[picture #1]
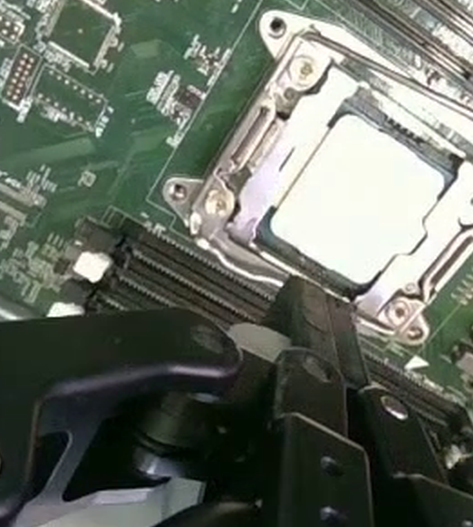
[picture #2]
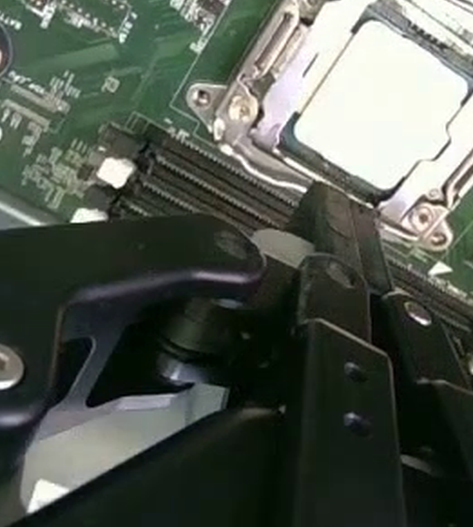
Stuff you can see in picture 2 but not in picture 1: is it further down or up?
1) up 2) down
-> 2
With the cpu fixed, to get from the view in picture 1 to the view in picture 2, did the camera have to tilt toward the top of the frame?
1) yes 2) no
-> 2
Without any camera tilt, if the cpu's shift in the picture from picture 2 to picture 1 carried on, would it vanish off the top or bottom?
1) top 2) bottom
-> 2
